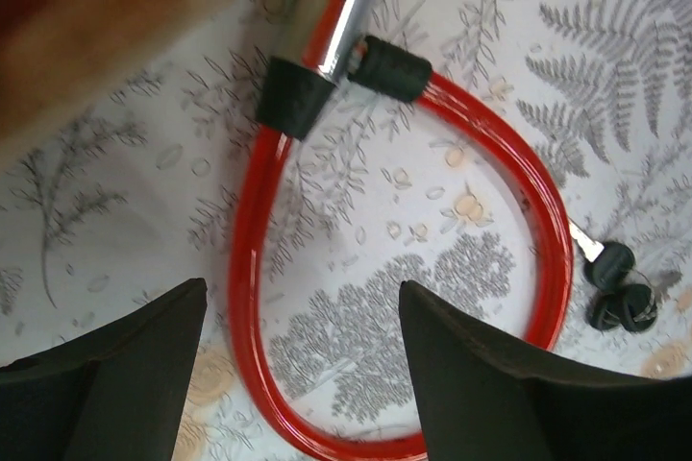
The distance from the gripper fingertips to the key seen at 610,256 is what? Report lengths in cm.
about 18.3 cm

